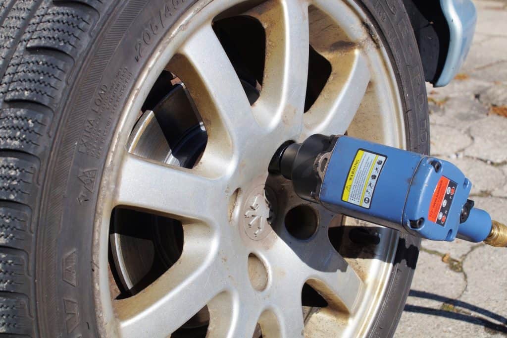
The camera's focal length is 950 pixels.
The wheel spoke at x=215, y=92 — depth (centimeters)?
About 92.4 cm from the camera.
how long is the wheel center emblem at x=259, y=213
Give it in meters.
I'd put the wheel center emblem at x=259, y=213 at 0.058 m.
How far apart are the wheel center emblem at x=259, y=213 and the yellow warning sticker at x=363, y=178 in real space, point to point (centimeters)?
~11.8 cm
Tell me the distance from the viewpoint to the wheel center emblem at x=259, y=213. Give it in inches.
Depth: 39.2 in.
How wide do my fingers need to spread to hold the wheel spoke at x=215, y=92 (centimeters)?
It's about 4.9 cm across.
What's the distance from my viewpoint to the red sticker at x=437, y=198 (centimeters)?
Roughly 95.3 cm.
